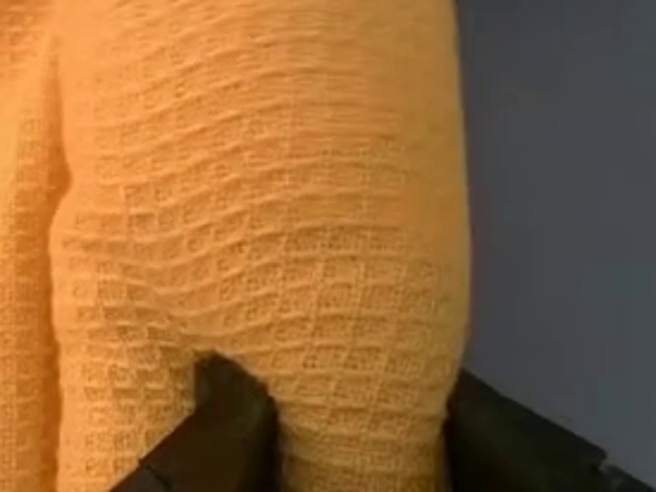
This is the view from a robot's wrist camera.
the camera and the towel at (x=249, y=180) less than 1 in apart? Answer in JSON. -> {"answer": false}
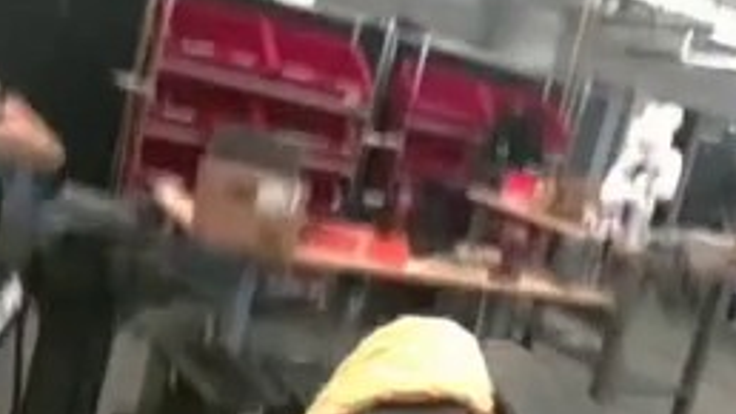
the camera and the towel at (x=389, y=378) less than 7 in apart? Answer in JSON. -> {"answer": true}
